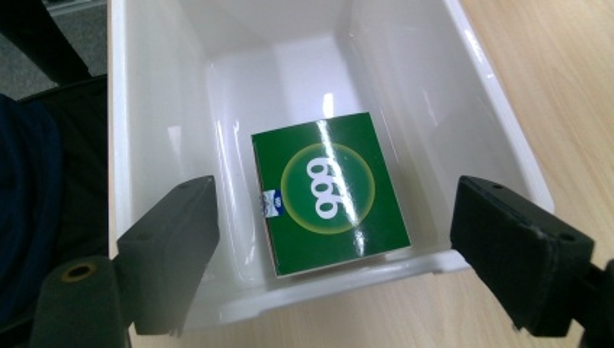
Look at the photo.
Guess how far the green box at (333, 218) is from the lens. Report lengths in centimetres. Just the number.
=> 17.4
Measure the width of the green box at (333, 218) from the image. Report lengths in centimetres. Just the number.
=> 7.2
